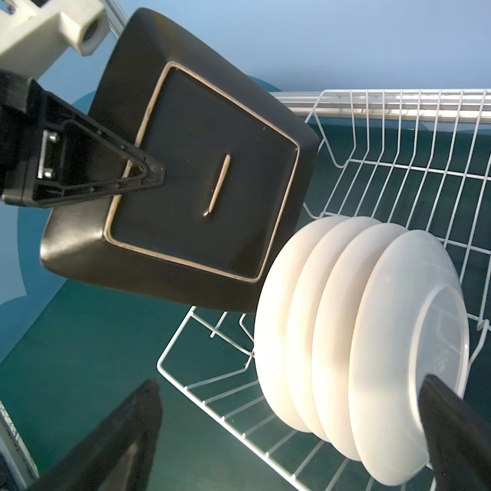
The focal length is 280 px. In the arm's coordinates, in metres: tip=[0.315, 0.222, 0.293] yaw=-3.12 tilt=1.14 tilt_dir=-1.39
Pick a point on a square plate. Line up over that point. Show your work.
Square plate: at (201, 192)
Going straight down, the gripper lands at: (344, 424)
Gap right in the picture ≈ -0.084 m
Gap up in the picture ≈ 0.149 m
Picture right, in the arm's axes = (cos(yaw), sin(yaw)) = (cos(-3.12), sin(-3.12)) = (-1.000, -0.022)
Picture up, in the arm's axes = (-sin(yaw), cos(yaw)) = (0.022, -1.000)
Move = gap right · picture right + gap up · picture up = -0.084 · (-1.000, -0.022) + 0.149 · (0.022, -1.000) = (0.087, -0.147) m
Target = tip + move = (0.315, 0.222) + (0.087, -0.147) = (0.402, 0.075) m
Length of the move = √(0.087² + (-0.147)²) = 0.171 m
Lined up to begin with (within 0.02 m)? 0.171 ≥ 0.02, so no
